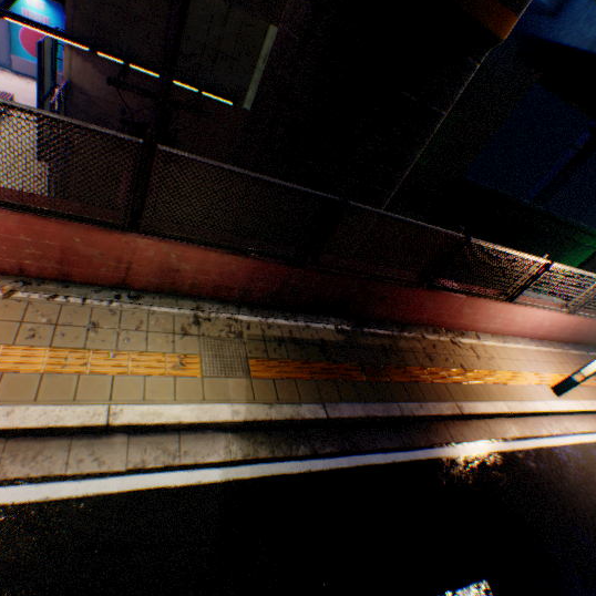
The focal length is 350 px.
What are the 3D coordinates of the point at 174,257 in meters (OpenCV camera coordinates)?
(-1.71, -0.56, 4.78)

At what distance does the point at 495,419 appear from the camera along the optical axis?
6.97 meters

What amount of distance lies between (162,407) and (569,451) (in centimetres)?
776

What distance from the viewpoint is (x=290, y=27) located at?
16.6 feet

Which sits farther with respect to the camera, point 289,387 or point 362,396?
point 362,396

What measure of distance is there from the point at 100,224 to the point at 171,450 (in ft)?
9.01

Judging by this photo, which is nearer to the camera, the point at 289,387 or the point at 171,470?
the point at 171,470

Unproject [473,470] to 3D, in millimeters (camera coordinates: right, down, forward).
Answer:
(2737, 2685, 5844)

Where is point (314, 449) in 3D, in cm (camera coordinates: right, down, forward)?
(20, 199, 483)

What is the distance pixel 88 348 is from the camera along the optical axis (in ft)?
13.7

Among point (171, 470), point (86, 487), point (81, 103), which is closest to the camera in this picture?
point (86, 487)

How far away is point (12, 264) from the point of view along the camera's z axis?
422 cm

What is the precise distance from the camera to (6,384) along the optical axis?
3.54 metres

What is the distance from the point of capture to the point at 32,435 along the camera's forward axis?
3.51 meters

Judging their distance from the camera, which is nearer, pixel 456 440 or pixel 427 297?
pixel 456 440

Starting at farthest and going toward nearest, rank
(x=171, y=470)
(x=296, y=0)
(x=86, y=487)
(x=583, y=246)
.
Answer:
(x=583, y=246), (x=296, y=0), (x=171, y=470), (x=86, y=487)

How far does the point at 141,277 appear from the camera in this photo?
4.88m

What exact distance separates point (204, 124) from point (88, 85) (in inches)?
165

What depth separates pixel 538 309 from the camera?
28.4 ft

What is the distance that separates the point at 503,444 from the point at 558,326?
470cm

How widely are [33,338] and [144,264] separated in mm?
1512

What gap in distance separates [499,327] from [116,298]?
27.3 ft

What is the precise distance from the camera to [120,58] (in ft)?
34.0
